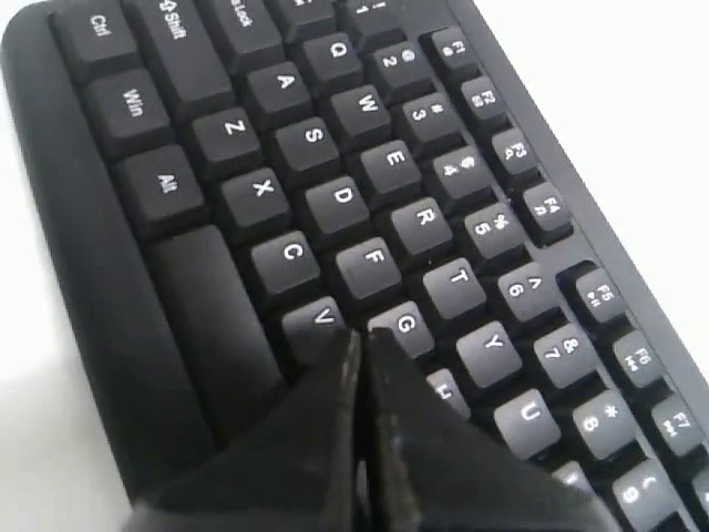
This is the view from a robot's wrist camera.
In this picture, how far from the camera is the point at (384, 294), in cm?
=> 14.1 centimeters or so.
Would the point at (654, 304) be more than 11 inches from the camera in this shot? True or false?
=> False
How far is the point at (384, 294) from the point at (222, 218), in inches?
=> Somewhere around 1.8 inches.
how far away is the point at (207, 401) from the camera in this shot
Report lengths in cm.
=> Close to 12.6 centimeters.
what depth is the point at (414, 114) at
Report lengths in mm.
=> Looks like 160 millimeters.
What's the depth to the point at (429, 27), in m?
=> 0.176 meters from the camera.
